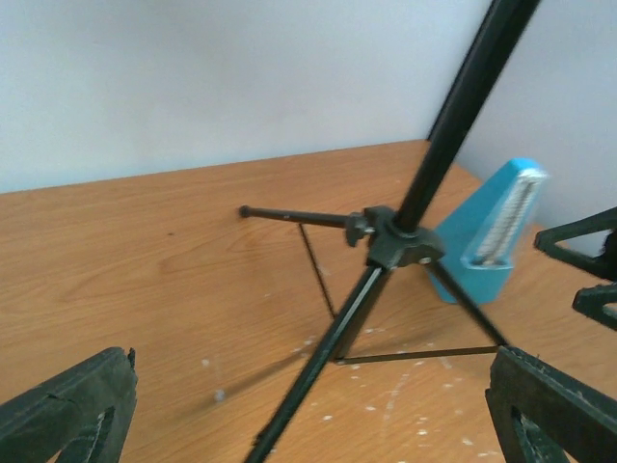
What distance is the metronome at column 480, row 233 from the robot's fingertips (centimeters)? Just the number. 44.6
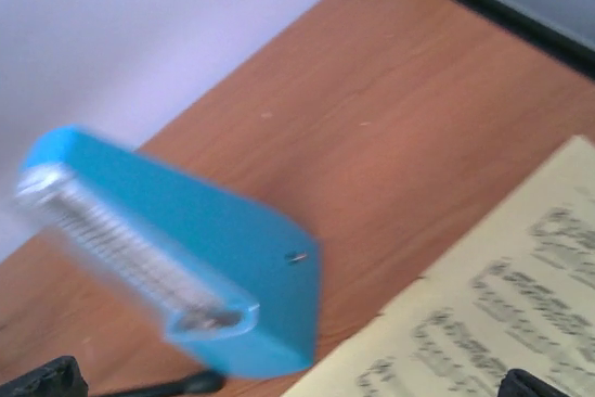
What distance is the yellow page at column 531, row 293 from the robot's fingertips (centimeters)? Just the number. 20.2
